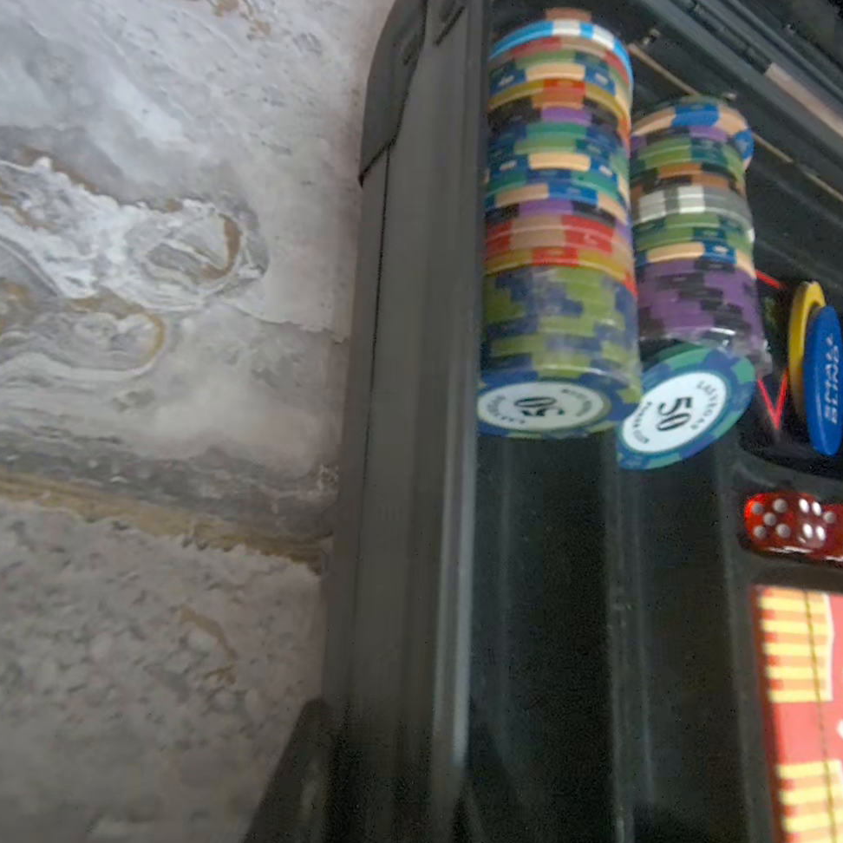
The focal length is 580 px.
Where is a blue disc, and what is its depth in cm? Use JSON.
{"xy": [823, 347], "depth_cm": 18.8}
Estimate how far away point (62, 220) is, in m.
0.11
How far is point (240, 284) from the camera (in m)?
0.12
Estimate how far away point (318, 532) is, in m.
0.12
